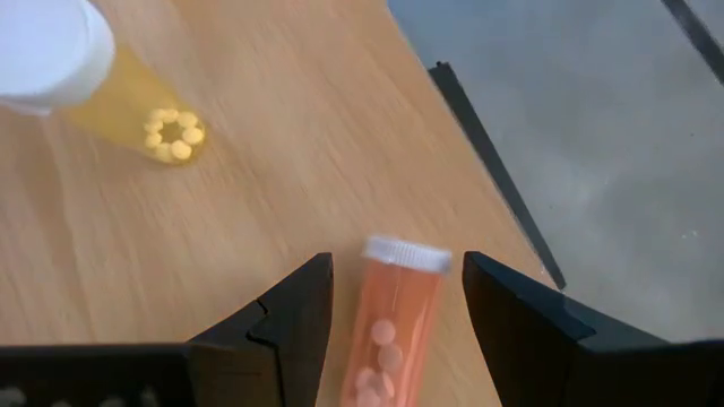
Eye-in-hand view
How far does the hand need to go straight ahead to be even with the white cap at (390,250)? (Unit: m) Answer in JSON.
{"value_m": 0.009}
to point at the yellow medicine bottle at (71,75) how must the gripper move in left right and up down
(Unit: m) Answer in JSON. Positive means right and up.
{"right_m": -0.069, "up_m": 0.054}
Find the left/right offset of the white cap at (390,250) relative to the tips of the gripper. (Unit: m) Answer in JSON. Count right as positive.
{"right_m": -0.004}
